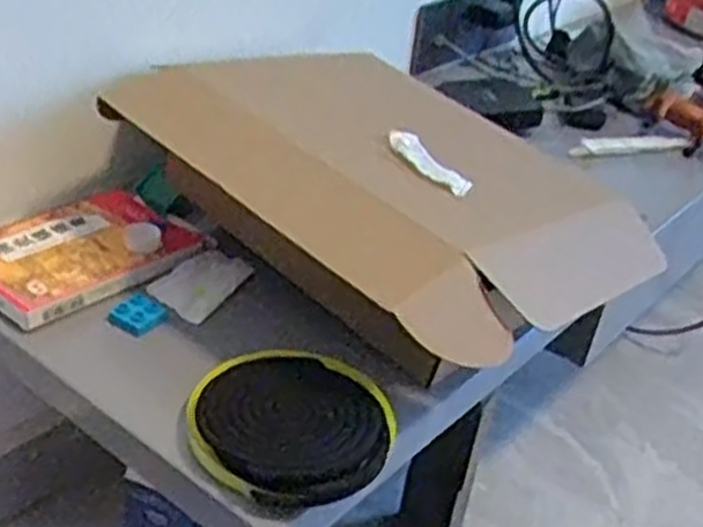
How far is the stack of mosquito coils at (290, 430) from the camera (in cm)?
60.8
